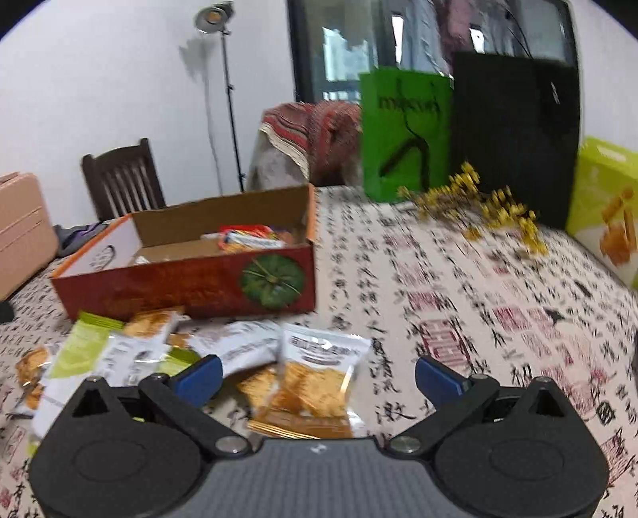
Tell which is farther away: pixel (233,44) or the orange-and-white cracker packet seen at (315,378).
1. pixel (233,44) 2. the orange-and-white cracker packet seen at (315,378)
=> 1
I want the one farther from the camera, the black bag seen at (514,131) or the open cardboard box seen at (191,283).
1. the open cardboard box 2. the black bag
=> 2
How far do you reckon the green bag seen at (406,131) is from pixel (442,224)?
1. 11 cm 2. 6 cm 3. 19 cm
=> 3
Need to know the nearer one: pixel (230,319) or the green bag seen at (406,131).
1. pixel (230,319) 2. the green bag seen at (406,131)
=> 1
